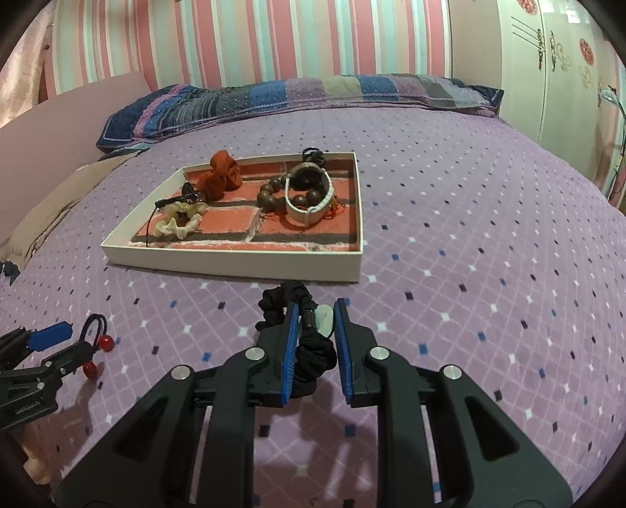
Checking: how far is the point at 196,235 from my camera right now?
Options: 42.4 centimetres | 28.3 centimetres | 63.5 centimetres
28.3 centimetres
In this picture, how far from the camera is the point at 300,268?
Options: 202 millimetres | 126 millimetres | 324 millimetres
202 millimetres
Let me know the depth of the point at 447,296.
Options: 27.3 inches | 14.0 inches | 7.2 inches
7.2 inches
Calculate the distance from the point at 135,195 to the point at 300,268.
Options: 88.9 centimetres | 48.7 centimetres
48.7 centimetres
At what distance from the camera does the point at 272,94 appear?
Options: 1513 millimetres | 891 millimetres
891 millimetres
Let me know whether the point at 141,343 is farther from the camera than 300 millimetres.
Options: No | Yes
No
